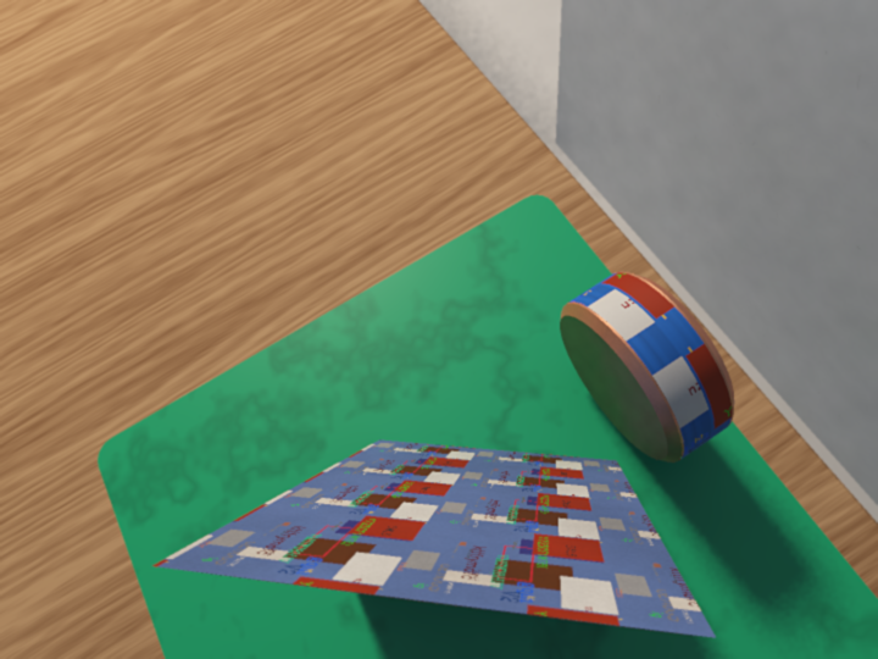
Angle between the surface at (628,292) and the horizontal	31 deg
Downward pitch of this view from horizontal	66 deg
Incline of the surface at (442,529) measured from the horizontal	68 deg
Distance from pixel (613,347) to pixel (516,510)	3 in
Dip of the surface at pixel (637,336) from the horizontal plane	3 deg
